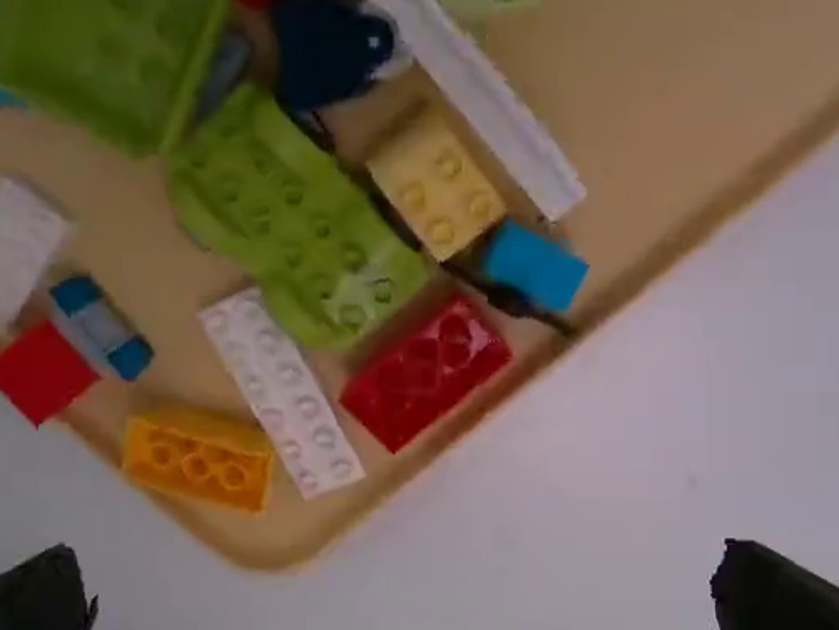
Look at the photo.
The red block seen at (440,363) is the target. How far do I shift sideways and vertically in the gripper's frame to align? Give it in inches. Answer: Aligning the claw with the red block seen at (440,363) in the tool frame takes 0.6 in right and 1.8 in down.
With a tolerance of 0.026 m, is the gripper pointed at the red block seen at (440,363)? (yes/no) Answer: no
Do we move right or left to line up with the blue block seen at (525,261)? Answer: Should be right.
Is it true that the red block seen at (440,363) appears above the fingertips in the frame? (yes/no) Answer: Yes.
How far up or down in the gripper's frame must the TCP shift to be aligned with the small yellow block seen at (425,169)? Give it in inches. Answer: In the gripper's own frame, the vertical correction needed to align with the small yellow block seen at (425,169) is 1.0 in up.
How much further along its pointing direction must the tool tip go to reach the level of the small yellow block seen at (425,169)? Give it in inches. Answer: The small yellow block seen at (425,169) is 6.5 in ahead.
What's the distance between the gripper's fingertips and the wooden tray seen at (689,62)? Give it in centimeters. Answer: My estimate: 21.3 cm.
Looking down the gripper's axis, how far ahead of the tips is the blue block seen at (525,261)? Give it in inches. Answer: That'd be 5.7 in.
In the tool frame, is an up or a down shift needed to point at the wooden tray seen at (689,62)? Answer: In the gripper's frame, the vertical direction toward the wooden tray seen at (689,62) is up.
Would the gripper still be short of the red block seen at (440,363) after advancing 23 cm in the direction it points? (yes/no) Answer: no
